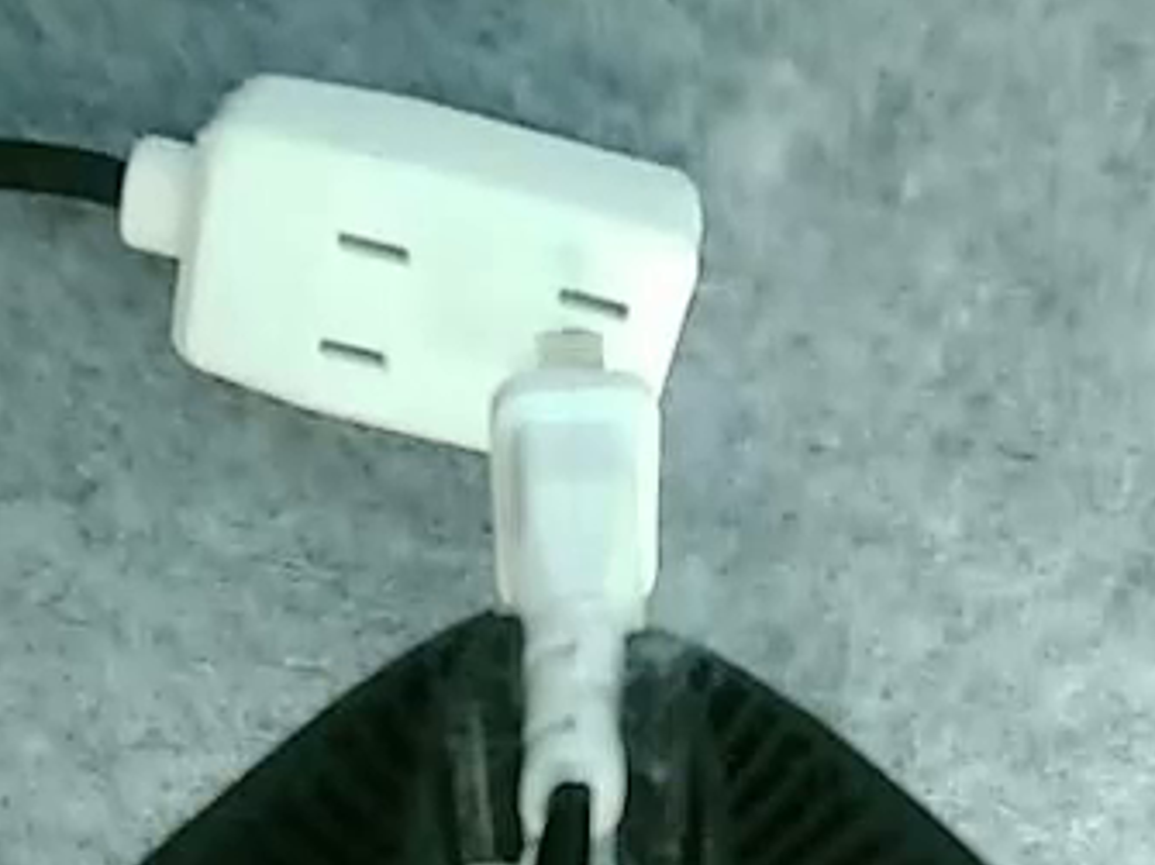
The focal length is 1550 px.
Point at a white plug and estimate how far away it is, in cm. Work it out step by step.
Pixel: (377, 246)
Edges: (125, 191), (678, 339)
Apparent span = √((678 - 125)² + (339 - 191)²) = 572 px
Actual span ≈ 5.7 cm
Depth = focal length × actual span / apparent span = 1550 × 5.7 / 572 = 15.4 cm
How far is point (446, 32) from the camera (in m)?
0.156
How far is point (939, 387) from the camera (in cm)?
17.8
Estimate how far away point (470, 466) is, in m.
0.183
